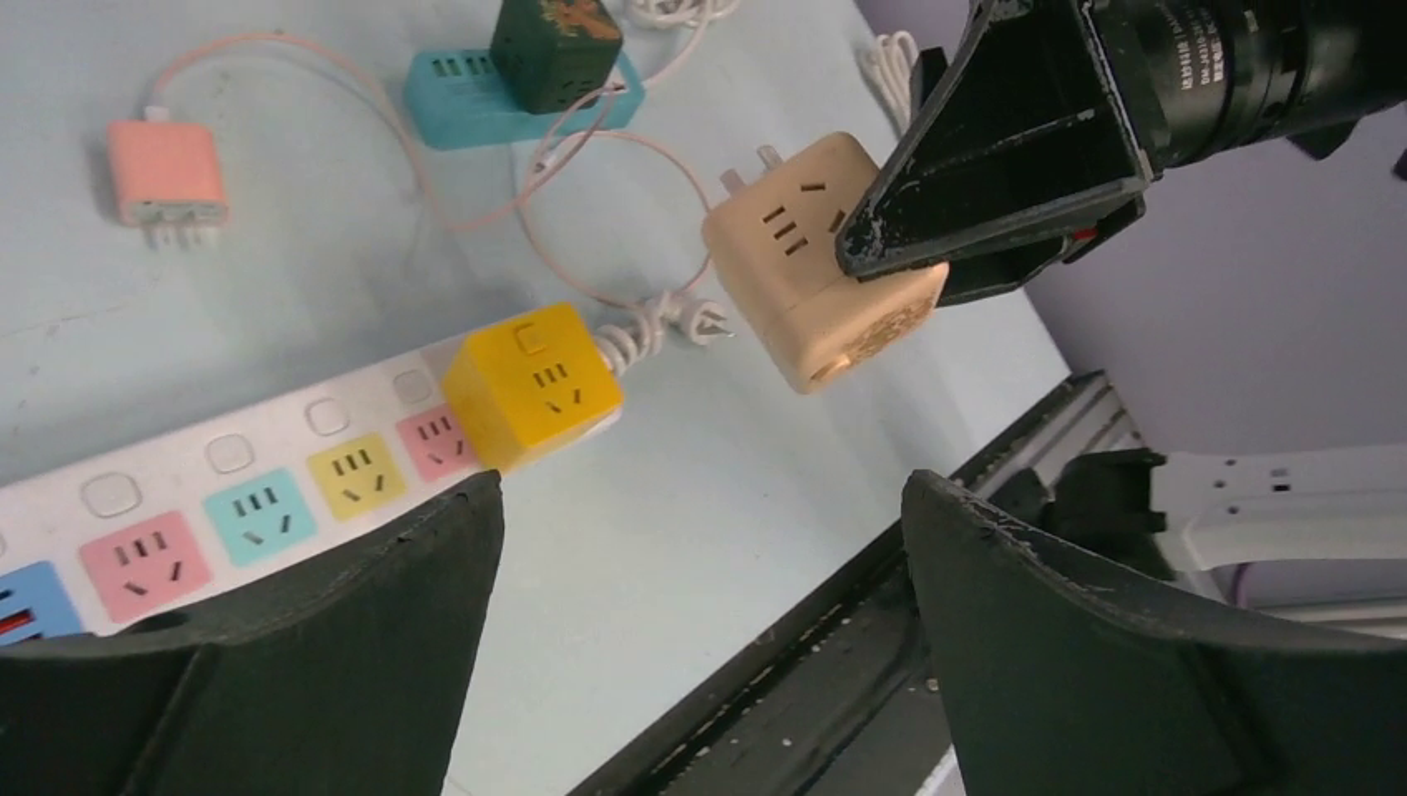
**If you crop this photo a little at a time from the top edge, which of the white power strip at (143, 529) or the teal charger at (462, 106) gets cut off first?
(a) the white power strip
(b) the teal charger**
b

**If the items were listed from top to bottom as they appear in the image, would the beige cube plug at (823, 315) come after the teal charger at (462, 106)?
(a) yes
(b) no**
a

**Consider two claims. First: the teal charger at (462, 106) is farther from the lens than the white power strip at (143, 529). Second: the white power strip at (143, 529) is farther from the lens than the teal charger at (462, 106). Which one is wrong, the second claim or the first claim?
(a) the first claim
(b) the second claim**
b

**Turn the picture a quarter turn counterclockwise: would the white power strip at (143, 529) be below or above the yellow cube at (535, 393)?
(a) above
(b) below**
b

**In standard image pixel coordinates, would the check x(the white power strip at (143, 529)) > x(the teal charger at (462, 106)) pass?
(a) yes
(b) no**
b

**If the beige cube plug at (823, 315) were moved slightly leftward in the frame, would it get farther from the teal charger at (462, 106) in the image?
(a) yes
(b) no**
b

